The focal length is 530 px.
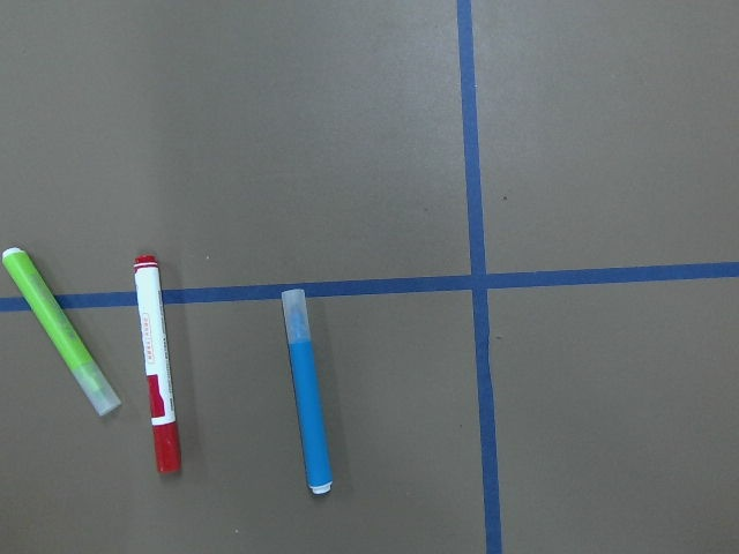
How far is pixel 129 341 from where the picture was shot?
370 millimetres

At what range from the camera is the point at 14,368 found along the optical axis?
0.371 metres

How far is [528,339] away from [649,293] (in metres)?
0.087

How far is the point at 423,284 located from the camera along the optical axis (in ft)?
1.193

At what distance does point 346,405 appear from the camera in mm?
359

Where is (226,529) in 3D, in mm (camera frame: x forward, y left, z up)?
(355, 95, -169)

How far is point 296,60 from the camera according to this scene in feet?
1.254

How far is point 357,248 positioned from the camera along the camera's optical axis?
36.8cm

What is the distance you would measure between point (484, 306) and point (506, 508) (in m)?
0.133

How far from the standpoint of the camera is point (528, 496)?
1.142 feet

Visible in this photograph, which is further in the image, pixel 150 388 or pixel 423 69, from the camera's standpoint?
pixel 423 69

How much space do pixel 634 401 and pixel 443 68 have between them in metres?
0.261

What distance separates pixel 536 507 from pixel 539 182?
21.6 centimetres

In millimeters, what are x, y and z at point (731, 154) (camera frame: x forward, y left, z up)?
(362, -247, 83)

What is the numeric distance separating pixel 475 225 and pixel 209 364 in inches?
8.09

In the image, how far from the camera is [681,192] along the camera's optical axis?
1.186ft

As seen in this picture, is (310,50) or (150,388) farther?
(310,50)

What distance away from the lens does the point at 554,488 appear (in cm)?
34.8

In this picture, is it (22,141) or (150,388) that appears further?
(22,141)

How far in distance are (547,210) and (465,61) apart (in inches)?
4.73

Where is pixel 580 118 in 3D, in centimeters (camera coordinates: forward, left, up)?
(36.9, -14.6, 10.9)
